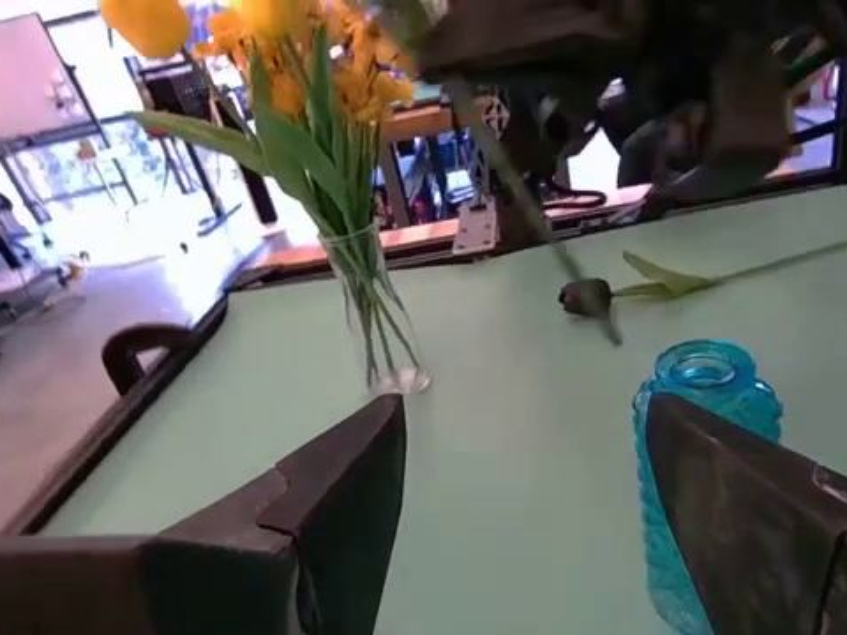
Does moving the leaf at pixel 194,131 to the image centre require increasing its x-coordinate?
=> yes
To move the flower at pixel 159,32 farther from the middle of the picture, which way would it have to go, left or right?
=> left
Pushing the leaf rightward: does that bring it nearer the image centre?
=> yes
If the gripper moved sideways into the flower at pixel 159,32, which side of the gripper, right or left, would trail behind the contact, as the camera sees it?
=> right
